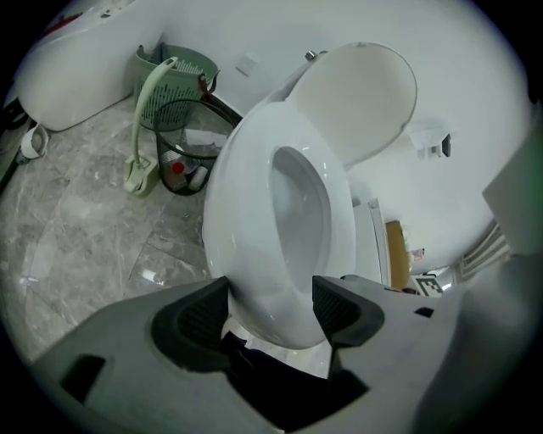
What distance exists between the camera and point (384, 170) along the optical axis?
0.720 meters

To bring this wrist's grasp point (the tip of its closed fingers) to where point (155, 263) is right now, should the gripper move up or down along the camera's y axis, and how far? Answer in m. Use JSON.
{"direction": "down", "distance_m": 0.109}

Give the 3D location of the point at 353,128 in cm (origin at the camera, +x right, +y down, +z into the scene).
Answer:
(25.9, -27.8, 31.9)

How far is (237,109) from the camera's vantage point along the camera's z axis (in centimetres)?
63.2

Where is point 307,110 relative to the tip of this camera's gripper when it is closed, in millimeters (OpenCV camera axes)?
(95, -356, 189)

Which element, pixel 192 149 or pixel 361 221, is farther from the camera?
pixel 361 221

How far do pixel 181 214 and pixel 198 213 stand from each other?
0.214ft

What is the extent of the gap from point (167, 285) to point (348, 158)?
2.526 ft

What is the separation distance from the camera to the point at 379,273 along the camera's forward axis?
0.572m

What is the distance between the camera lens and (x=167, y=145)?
0.674ft

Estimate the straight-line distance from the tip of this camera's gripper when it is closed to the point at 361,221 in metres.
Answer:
0.978

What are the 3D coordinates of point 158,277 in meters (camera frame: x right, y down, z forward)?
(-0.385, 0.211, 0.324)

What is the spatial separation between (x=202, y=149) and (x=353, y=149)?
0.644m

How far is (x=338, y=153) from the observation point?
0.383 meters

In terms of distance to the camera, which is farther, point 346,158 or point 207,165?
point 207,165

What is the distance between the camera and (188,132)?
19.85 inches

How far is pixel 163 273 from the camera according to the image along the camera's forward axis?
0.339 m

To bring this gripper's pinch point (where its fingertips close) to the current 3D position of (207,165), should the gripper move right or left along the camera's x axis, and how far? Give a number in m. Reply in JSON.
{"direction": "left", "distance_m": 0.295}

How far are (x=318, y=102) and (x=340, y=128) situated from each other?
0.105 metres

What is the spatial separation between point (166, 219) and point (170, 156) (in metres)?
0.227

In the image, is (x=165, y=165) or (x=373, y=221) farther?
(x=373, y=221)

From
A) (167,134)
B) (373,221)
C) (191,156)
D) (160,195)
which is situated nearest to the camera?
(191,156)

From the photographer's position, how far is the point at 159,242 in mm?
356

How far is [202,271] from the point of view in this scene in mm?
424

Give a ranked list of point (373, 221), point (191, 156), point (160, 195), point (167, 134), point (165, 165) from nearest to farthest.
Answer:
point (191, 156) < point (165, 165) < point (160, 195) < point (167, 134) < point (373, 221)

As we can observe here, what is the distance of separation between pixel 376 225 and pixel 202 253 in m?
1.011

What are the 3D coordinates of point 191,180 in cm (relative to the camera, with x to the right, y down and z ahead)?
(-31.1, -13.5, 44.0)
